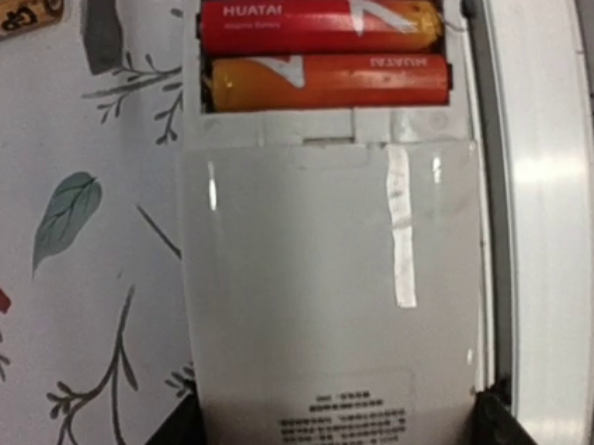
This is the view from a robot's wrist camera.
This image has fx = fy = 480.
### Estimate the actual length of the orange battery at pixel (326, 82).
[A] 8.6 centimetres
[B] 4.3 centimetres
B

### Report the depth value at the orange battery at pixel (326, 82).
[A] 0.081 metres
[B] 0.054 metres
A

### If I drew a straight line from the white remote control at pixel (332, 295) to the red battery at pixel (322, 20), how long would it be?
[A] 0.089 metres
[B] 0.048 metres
B

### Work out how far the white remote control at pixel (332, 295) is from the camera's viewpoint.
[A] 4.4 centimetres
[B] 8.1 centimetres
B

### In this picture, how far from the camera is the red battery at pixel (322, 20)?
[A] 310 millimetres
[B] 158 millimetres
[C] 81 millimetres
C

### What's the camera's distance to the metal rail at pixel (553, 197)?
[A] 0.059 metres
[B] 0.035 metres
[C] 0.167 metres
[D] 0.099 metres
D

